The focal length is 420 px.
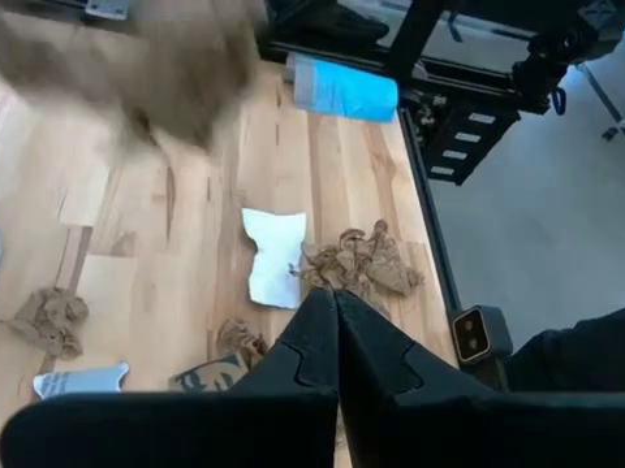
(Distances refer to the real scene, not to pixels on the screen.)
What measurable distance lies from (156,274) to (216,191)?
119mm

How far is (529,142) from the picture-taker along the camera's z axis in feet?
6.922

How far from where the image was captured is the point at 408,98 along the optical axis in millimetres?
654

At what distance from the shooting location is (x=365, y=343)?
0.247 ft

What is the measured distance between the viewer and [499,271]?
61.48 inches

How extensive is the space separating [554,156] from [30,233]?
226.4 centimetres

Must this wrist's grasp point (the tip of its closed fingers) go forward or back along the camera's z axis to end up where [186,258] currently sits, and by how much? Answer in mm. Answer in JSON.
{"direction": "forward", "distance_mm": 298}

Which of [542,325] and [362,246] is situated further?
[542,325]

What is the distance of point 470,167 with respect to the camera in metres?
0.819

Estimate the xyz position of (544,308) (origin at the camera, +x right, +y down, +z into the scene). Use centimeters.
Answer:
(82.5, 26.6, 151.5)

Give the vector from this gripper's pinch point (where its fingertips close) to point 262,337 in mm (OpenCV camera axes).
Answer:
(-51, 72, 264)

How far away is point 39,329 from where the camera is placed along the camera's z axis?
33.5 cm

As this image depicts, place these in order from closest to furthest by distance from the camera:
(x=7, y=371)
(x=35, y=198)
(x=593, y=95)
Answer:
(x=7, y=371) → (x=35, y=198) → (x=593, y=95)

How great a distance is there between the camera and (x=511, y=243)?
1.659m

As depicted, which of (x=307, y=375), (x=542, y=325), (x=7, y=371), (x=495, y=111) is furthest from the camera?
(x=542, y=325)

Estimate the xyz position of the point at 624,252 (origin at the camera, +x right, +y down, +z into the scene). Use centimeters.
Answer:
(131.5, 8.0, 180.7)

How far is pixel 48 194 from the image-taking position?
15.99 inches

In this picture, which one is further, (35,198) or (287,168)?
(287,168)

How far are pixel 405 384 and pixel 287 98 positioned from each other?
567 millimetres

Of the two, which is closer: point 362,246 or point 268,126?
point 362,246

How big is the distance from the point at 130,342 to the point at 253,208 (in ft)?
0.611

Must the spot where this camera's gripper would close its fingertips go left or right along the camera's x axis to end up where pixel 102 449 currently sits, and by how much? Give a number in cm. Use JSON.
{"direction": "left", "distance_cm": 2.4}

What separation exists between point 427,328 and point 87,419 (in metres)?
0.431

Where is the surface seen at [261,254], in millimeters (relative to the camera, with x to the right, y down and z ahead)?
(-52, 20, 427)

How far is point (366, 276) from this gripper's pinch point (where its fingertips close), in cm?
31.9

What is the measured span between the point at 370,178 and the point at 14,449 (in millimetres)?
521

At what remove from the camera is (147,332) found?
1.173 feet
